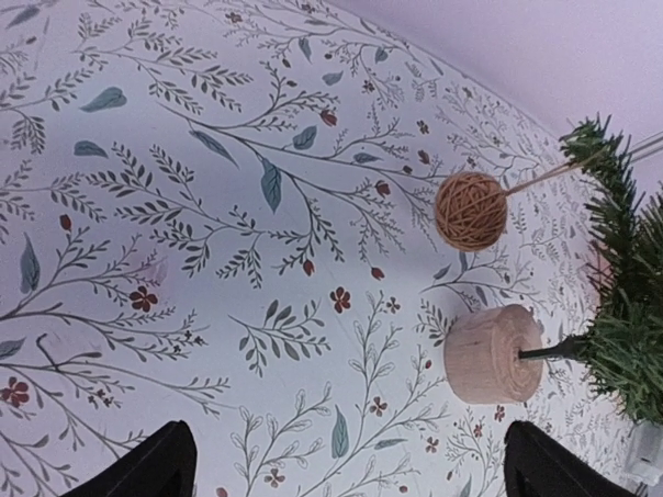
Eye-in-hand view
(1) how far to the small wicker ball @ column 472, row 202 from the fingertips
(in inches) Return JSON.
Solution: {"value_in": 7}
